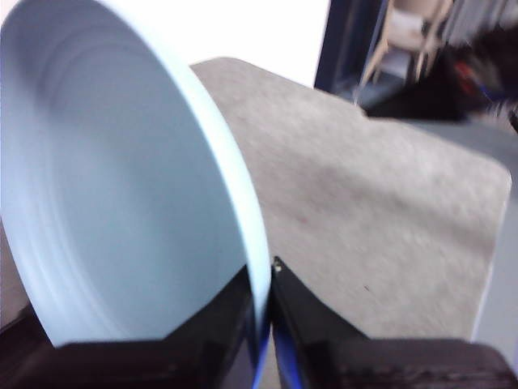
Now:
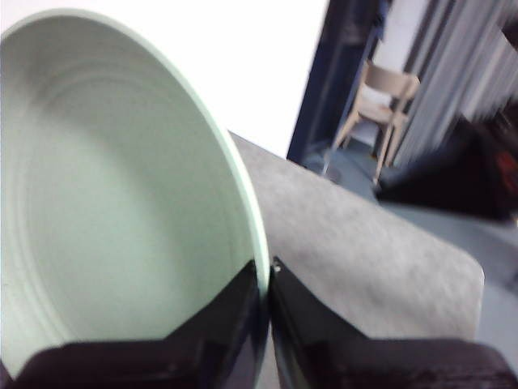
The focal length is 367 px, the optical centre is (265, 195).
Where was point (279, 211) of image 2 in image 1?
[305, 133]
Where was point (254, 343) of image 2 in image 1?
on the gripper
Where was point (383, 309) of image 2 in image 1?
[407, 211]
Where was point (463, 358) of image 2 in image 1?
on the gripper
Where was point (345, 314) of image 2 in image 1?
[370, 215]
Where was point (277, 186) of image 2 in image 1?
[302, 111]
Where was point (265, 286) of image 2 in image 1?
moved
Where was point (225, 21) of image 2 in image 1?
out of view
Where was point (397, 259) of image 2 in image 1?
[423, 169]
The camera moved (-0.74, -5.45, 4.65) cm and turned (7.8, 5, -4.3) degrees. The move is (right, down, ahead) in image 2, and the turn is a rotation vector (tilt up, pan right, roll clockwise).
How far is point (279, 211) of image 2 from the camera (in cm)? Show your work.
Match in image 1: (305, 133)
Lens distortion: small
Without the rotation = (305, 133) rotated by (-7.8, -5, 4.3) degrees = (275, 186)
Disparity in y = 186 − 211 = -25 px
Pixels from centre = 186 − 195 = -9 px
Depth = (focal length × move down − pixels from centre × move ahead) / disparity = (367 × (-5.45) − (-9) × 4.65) / (-25) = (-2000.15 − (-41.85)) / (-25) = -1958.3 / (-25) = 78.3 cm
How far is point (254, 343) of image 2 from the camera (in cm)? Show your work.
Match in image 1: it moves with the camera, so can't triangulate
Depth by eye ≈ 10.6 cm
